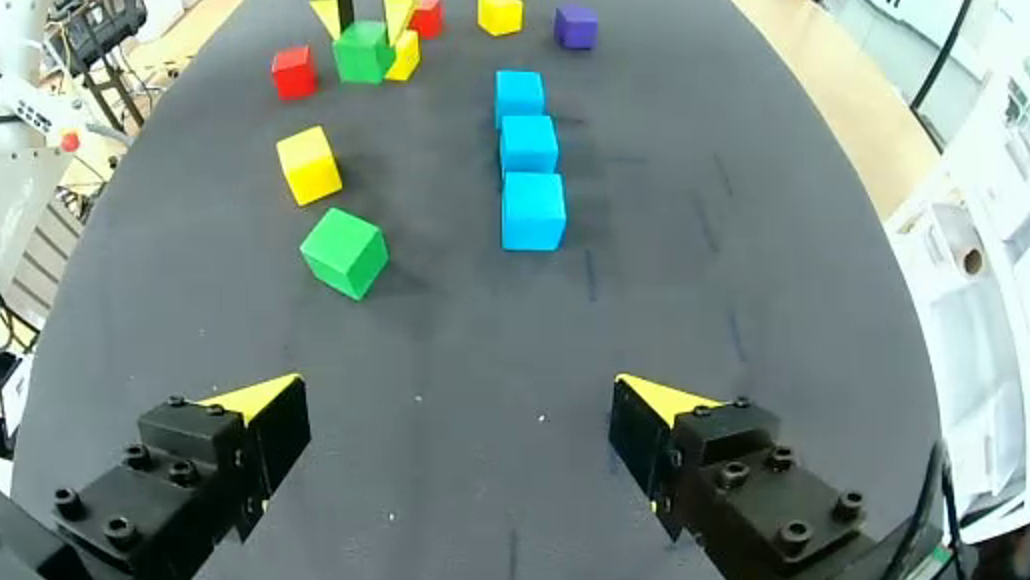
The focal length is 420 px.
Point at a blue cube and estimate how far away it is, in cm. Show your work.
Pixel: (535, 219)
Edge pixels: (534, 175), (534, 251)
Span in pixels = 251 - 175 = 76 px
True span ≈ 4.0 cm
Distance from the camera = focal length × true span / span in pixels = 420 × 4.0 / 76 = 22.1 cm
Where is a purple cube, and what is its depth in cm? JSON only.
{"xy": [575, 23], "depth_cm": 32.4}
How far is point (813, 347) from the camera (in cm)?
18.8
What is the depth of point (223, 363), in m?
0.188
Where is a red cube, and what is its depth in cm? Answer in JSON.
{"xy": [291, 69], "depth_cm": 28.6}
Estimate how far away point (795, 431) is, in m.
0.162
